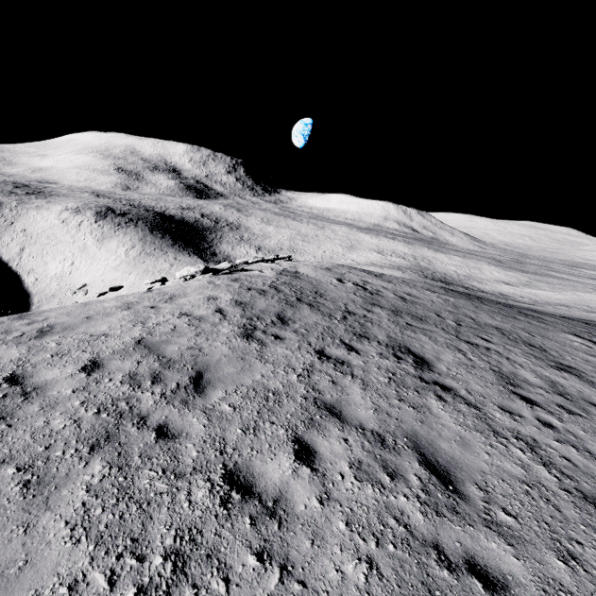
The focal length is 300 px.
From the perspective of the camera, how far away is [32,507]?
10.0 feet

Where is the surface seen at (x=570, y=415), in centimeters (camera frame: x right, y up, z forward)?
(596, -257, 665)

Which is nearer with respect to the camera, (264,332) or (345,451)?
(345,451)

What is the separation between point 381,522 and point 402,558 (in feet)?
1.27

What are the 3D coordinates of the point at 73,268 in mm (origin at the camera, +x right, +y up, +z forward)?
(-43565, 5613, 58348)

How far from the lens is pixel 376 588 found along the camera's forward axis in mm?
2878

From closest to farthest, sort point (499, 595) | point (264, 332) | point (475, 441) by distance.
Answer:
point (499, 595) → point (475, 441) → point (264, 332)

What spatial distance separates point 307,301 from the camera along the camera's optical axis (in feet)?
38.5

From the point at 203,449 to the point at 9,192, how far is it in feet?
341

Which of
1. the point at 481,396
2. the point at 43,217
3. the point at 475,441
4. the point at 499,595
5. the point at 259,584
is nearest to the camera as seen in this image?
the point at 259,584

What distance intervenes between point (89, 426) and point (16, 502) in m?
1.14

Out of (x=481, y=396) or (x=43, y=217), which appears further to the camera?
(x=43, y=217)

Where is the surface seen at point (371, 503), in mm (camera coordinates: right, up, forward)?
(909, -2547, 3738)

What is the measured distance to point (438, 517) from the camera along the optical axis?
3.71 metres

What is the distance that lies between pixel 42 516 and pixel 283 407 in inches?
127

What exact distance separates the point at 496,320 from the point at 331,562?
45.6 feet

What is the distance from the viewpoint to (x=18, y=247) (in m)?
59.0

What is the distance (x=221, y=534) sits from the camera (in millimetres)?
3119

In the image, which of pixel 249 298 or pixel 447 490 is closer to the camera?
pixel 447 490

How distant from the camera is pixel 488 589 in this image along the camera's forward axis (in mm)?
3030

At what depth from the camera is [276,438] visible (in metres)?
4.53

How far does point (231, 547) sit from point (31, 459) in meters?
2.61

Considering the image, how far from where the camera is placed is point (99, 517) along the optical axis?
3081 mm
